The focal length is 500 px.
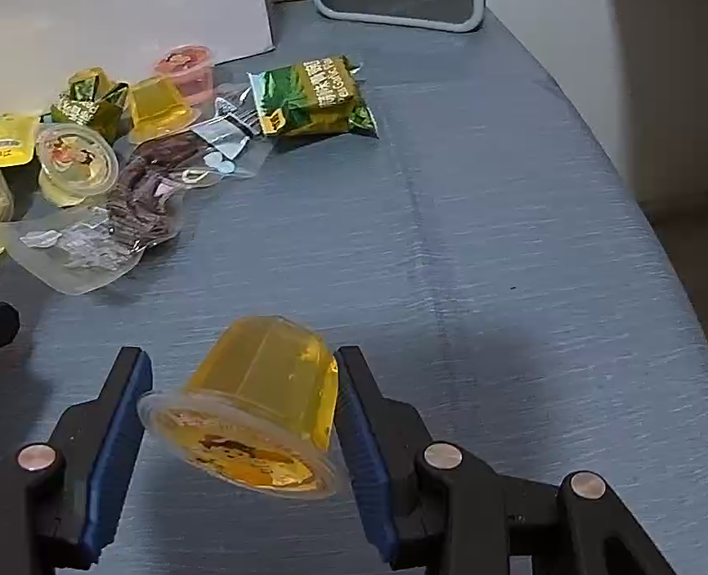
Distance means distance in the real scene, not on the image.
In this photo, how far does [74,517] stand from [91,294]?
0.168m

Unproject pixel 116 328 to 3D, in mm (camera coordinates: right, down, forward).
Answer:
(-100, 19, 197)

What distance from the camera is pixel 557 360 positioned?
185mm

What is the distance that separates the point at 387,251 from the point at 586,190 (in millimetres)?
114

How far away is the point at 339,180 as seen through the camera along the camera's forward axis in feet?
0.810

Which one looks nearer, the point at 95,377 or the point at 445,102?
the point at 95,377

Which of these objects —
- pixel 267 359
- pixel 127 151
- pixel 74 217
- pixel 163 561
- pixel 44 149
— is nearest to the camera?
pixel 267 359

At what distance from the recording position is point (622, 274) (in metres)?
0.207

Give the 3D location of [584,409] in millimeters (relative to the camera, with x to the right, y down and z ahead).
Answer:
(89, 47, 173)

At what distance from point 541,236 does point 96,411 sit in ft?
0.647

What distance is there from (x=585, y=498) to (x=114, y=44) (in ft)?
1.186

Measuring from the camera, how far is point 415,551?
0.240 ft

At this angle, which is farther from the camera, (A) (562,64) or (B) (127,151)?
(A) (562,64)

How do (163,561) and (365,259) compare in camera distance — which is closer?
(163,561)

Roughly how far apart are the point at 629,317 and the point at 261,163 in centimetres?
19.8

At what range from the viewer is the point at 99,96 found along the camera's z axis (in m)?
0.276

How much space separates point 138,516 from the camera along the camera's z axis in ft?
0.495

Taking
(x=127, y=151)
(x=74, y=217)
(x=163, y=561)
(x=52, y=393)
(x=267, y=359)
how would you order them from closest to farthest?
(x=267, y=359) < (x=163, y=561) < (x=52, y=393) < (x=74, y=217) < (x=127, y=151)

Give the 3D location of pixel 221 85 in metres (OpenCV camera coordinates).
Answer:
(-0.085, -0.136, 0.310)

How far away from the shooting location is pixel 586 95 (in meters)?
0.737

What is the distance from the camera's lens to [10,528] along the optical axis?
54mm

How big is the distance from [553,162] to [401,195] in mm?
90

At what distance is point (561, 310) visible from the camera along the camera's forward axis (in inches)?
7.79
